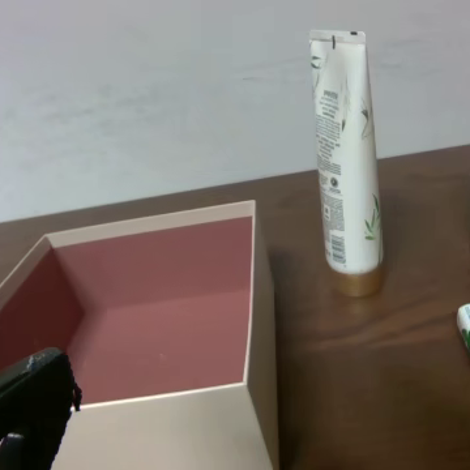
**Question:** From the camera's view, to which side is the gripper displaced from the tube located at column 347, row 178, right or left?
**Answer:** left

**Question:** Suppose the arm on whichever side of the frame is closer handles the tube. Is that the right-side arm?
**Answer:** yes

